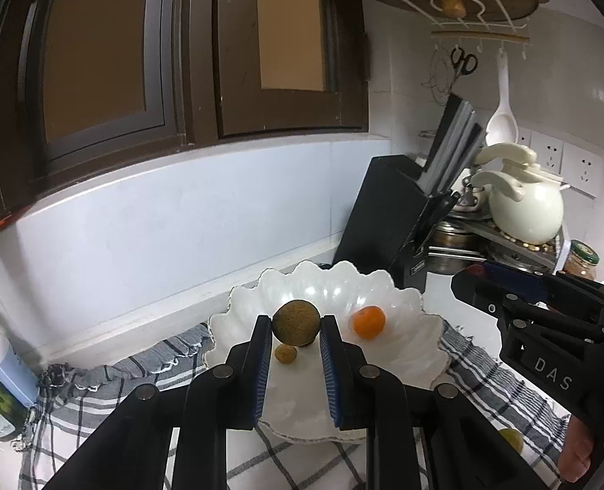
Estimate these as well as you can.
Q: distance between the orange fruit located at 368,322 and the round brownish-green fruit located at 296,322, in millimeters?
244 millimeters
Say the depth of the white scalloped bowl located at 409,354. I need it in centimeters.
29.1 centimeters
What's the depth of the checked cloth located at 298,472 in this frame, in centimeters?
18.5 centimeters
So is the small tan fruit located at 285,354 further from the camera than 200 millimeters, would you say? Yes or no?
Yes
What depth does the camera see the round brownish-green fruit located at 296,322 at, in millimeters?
113 millimeters
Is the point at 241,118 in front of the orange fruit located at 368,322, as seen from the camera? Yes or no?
No
